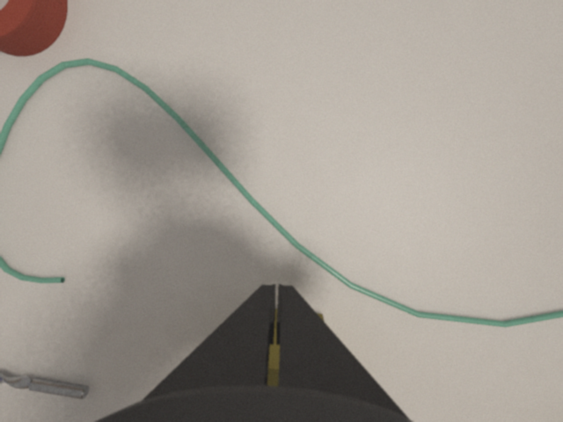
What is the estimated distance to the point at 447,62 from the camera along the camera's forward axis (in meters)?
0.146

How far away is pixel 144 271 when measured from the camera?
162mm

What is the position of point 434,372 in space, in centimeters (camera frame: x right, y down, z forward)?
(8.4, 8.9, 16.2)

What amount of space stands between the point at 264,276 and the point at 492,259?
12.0 cm

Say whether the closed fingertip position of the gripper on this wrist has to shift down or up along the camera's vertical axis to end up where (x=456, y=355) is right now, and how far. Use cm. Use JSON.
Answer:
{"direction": "down", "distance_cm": 5.0}

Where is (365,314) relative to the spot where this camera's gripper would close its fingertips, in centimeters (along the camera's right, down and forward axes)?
(4.7, 2.7, 5.8)

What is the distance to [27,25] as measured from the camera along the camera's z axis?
0.136 meters

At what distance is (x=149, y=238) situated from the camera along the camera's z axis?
16.0cm

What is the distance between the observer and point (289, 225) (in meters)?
0.157

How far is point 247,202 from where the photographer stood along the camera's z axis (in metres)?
0.156

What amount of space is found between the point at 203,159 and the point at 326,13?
95 mm

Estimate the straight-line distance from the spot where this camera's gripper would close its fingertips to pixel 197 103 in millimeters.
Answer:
106

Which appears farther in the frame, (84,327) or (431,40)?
(84,327)

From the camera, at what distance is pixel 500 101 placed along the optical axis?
0.481ft

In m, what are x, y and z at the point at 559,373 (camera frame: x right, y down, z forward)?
(0.151, 0.088, 0.160)

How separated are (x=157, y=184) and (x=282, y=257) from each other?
77 millimetres

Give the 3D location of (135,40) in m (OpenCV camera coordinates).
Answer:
(-0.074, -0.086, 0.150)

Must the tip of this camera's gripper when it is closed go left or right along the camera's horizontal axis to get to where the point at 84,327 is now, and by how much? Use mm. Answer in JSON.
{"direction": "left", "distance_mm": 110}

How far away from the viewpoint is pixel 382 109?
149mm

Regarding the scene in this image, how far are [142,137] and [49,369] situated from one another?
0.474ft

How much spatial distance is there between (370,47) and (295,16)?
1.59 inches

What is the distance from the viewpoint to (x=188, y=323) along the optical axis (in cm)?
16.5
